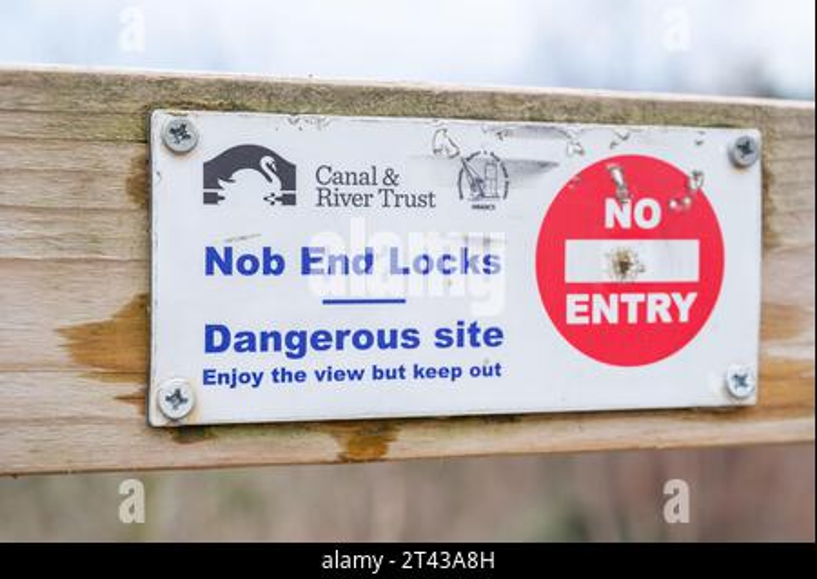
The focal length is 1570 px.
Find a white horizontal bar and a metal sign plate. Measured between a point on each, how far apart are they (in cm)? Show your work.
White horizontal bar: pixel (630, 260), depth ≈ 76.4 cm
Metal sign plate: pixel (449, 269), depth ≈ 73.6 cm
Offset in the image plane ≈ 8.9 cm
Depth offset = 76.4 − 73.6 = 2.8 cm
Straight-line distance = √(offset in the image plane² + depth offset²) = √(8.9² + 2.8²) = 9.3 cm
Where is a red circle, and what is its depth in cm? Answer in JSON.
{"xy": [590, 225], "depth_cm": 75.8}
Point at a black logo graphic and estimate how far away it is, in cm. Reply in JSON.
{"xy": [253, 162], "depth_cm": 71.3}
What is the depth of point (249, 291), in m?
0.710
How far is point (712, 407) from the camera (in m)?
0.785
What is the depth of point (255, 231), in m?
0.710
